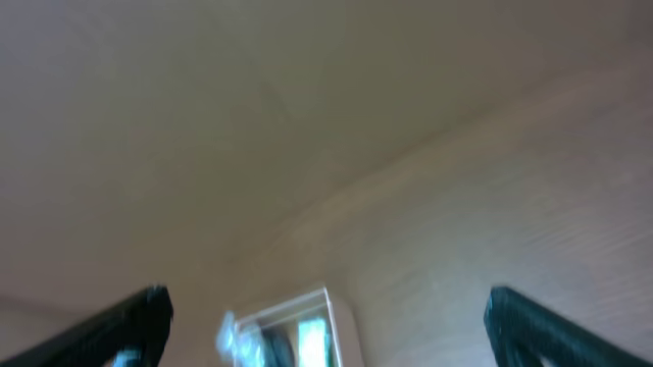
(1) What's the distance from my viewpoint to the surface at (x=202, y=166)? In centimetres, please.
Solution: 64 centimetres
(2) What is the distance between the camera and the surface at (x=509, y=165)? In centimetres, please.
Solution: 62 centimetres
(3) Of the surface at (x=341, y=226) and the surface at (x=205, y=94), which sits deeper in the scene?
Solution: the surface at (x=341, y=226)
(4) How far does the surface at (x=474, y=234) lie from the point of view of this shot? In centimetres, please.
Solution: 58 centimetres
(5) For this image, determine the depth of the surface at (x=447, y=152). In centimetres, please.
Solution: 71 centimetres
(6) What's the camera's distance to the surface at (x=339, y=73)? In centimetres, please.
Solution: 56 centimetres
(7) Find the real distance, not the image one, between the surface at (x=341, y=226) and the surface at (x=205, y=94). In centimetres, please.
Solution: 39 centimetres
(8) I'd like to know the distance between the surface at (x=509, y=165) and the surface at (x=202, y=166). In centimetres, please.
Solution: 58 centimetres
